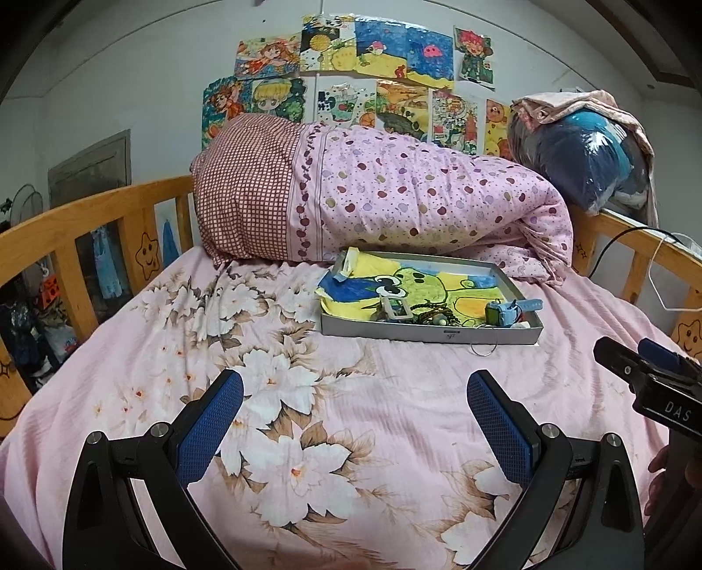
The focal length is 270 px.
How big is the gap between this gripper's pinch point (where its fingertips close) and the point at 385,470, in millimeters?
131

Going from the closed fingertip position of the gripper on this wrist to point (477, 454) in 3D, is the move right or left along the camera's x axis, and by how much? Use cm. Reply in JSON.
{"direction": "right", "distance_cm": 11.7}

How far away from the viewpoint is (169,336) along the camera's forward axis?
12.39 inches

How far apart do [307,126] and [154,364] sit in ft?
2.111

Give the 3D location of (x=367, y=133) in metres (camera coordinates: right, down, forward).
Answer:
(0.038, -0.414, 0.599)

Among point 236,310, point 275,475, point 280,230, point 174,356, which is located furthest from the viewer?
point 280,230

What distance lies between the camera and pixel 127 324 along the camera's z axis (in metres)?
0.295

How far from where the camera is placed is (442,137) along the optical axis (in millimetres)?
1097

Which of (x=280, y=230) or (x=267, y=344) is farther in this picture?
(x=280, y=230)

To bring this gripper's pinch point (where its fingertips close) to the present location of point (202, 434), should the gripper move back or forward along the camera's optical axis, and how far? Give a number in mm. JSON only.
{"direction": "back", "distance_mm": 59}

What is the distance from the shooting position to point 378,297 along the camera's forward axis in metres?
0.472

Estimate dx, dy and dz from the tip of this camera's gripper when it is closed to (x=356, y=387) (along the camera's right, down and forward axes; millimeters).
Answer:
(4, 66, 154)

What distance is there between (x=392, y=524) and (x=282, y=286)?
422 millimetres

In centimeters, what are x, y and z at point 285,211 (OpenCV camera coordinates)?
(-13.2, -16.7, 50.4)

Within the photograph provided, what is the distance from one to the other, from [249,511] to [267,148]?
63.6 centimetres

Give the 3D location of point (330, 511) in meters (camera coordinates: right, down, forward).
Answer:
(-0.017, 0.163, 0.156)

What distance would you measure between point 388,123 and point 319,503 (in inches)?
51.78

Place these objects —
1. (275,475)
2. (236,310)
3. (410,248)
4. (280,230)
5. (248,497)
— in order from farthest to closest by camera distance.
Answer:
(410,248), (280,230), (236,310), (275,475), (248,497)

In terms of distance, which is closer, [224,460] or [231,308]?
[224,460]

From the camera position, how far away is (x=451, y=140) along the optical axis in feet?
3.635

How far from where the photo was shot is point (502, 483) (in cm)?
16.7

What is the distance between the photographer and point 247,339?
348 millimetres

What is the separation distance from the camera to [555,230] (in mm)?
490

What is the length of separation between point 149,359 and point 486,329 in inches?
18.10

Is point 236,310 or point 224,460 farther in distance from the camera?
point 236,310

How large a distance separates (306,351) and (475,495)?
258 millimetres

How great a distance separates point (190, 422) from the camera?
68mm
